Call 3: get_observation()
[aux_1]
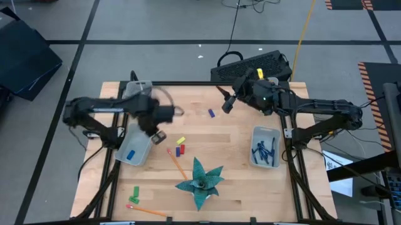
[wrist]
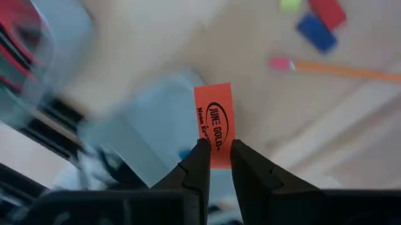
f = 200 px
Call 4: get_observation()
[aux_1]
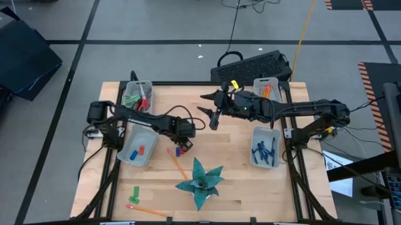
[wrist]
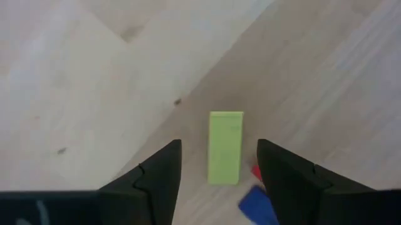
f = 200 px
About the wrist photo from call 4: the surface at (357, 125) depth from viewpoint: 12.9 cm.
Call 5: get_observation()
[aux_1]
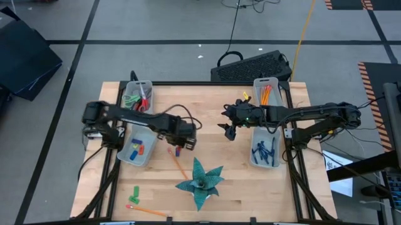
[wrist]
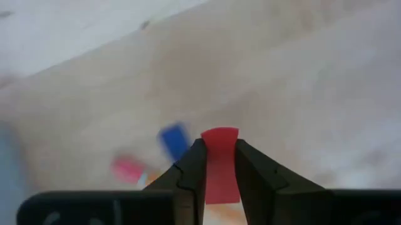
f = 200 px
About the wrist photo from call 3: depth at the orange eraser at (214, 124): 11.1 cm.
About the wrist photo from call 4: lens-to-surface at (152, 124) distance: 13.1 cm.
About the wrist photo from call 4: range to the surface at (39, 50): 12.5 cm.
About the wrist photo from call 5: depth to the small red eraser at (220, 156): 9.8 cm.
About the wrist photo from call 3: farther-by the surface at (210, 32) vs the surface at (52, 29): 6.5 cm.
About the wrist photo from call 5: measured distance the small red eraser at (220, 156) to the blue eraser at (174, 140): 7.2 cm.
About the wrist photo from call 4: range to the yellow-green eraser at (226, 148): 13.1 cm.
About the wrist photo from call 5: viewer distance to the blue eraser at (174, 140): 16.3 cm.
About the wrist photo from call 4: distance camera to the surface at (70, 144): 13.4 cm.
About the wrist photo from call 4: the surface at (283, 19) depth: 12.1 cm.
